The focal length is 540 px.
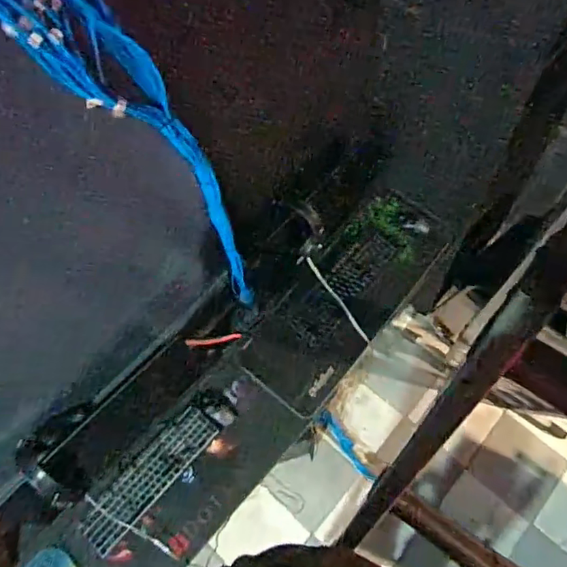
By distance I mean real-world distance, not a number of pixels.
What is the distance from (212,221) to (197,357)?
45.0 cm

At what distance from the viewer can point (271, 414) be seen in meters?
1.61

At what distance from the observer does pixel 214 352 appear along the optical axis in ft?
5.11

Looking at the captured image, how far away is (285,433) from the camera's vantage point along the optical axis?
1.62 m

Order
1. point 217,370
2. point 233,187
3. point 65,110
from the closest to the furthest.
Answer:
point 65,110
point 233,187
point 217,370

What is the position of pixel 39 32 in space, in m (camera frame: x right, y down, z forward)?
(-0.308, -0.316, 0.663)

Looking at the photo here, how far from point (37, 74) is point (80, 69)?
0.189 feet

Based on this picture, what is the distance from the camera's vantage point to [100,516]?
4.618ft

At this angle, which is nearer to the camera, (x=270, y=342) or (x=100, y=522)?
(x=100, y=522)

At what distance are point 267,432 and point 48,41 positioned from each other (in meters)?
1.21

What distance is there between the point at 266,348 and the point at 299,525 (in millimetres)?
815

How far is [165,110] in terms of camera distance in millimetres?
909

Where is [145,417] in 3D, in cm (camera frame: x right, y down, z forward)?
(-36.3, 35.0, 144.5)

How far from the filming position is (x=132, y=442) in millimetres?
1440

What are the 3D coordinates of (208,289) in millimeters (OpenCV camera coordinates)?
(-197, 15, 1420)

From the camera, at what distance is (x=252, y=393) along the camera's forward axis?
1575 millimetres

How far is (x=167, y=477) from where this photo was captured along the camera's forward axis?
1.49m

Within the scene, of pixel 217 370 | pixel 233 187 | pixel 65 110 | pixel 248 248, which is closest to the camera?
pixel 65 110

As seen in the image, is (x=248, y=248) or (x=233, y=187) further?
(x=248, y=248)

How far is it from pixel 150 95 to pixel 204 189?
0.34m

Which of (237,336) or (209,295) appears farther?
(237,336)

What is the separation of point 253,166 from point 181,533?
3.256 ft

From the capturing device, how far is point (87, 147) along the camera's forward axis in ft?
2.78
